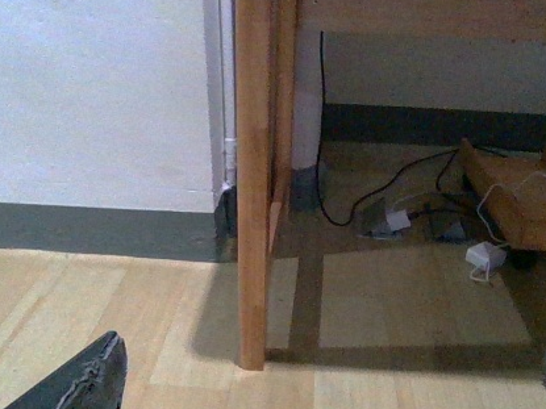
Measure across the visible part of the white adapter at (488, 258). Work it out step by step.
Actual span ≈ 6.7 cm
Edges: (468, 248), (500, 264)
Span in the image = sqrt((500 - 468)^2 + (264 - 248)^2) = 36 px
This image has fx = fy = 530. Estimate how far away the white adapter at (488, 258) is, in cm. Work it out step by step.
Depth = focal length * actual span / span in the image = 530 * 6.7 / 36 = 98.6 cm
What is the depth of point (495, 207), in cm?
110.3
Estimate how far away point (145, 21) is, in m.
0.807
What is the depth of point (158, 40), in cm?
81.9
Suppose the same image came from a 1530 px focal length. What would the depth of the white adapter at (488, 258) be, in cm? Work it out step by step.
Depth = focal length * actual span / span in the image = 1530 * 6.7 / 36 = 284.8 cm
